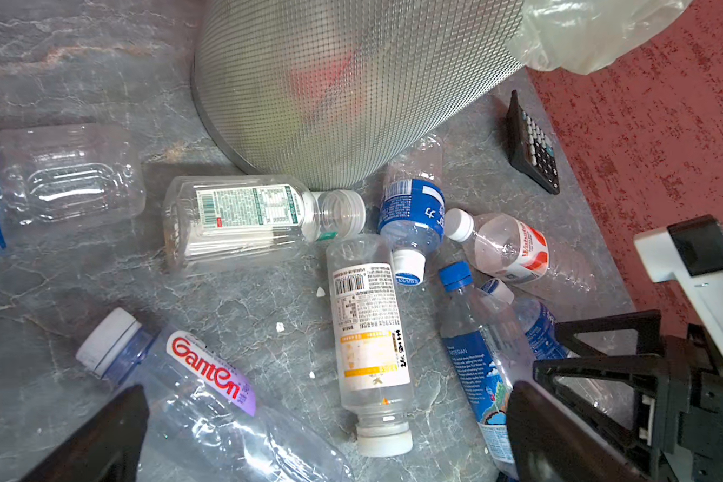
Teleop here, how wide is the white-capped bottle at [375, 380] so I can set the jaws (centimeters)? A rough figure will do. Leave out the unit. 6
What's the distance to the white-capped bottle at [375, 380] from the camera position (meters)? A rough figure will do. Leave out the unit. 0.26
